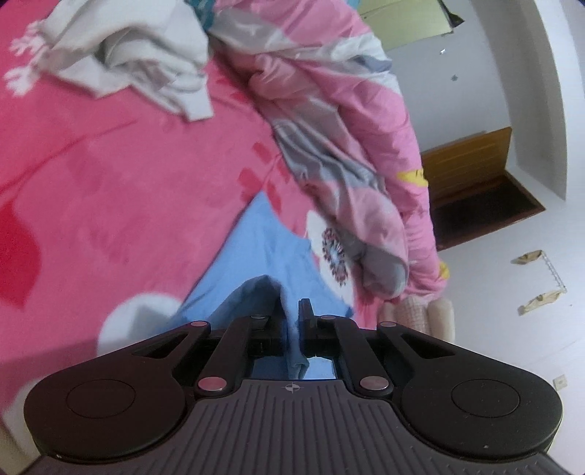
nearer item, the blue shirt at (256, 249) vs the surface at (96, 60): surface at (96, 60)
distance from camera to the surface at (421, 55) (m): 1.83
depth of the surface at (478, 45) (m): 1.60
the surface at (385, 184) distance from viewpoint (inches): 24
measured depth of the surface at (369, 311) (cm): 73
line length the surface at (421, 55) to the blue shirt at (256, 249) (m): 2.54
